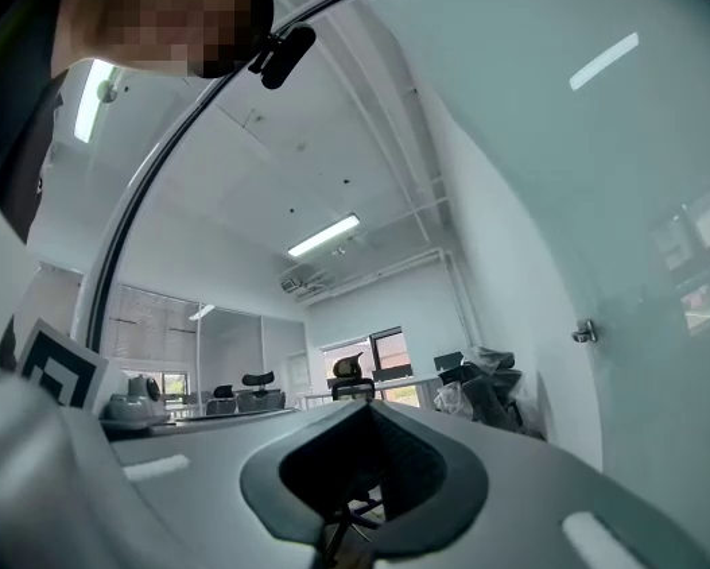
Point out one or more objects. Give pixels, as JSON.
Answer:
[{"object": "door", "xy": [647, 228]}]

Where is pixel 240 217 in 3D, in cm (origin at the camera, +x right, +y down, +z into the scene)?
(-193.2, -113.9, 320.6)

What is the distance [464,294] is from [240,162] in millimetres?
4021

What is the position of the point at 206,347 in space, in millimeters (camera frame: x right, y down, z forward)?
(-2348, 928, 2777)

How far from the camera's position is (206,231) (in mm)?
3182

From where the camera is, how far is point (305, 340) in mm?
4707

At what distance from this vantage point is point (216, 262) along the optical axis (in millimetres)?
3276

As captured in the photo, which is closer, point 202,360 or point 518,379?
point 518,379

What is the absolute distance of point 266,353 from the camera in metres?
3.655

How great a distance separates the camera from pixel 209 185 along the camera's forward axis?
2.504 metres

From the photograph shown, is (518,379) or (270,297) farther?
(270,297)

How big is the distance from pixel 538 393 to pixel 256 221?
438.9 cm

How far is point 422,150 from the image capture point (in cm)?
238.2

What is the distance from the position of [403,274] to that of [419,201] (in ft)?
4.800

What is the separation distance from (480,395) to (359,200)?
10.470 feet

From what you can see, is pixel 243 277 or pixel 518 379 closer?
pixel 518 379

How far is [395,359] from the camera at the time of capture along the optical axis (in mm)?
3936

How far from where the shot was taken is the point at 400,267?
3858mm
